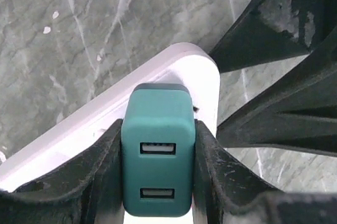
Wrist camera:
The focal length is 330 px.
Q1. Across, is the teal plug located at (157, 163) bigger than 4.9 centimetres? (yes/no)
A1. No.

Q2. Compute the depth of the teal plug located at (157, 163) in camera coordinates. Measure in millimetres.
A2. 114 millimetres.

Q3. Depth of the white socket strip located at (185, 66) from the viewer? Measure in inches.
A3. 6.0 inches.

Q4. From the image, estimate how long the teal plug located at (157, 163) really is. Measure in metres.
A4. 0.054 metres.

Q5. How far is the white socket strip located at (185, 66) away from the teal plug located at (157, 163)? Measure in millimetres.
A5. 54 millimetres.

